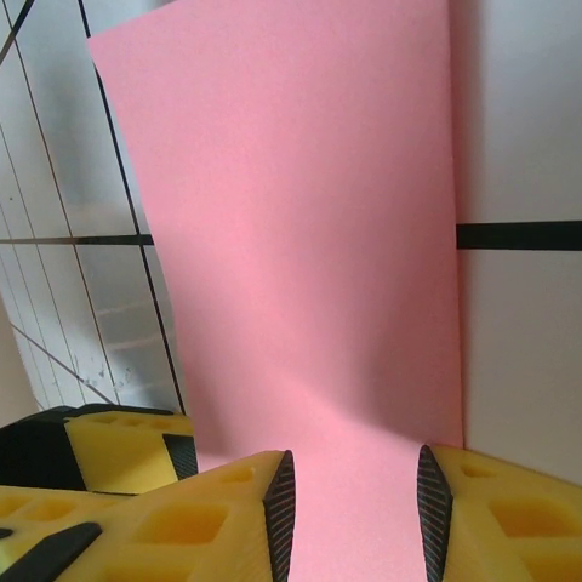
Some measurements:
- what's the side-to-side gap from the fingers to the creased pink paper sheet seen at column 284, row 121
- 1.5 centimetres to the left
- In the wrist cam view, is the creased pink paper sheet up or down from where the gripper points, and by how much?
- 6.1 centimetres up
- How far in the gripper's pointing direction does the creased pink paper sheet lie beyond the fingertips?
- Around 3.2 centimetres
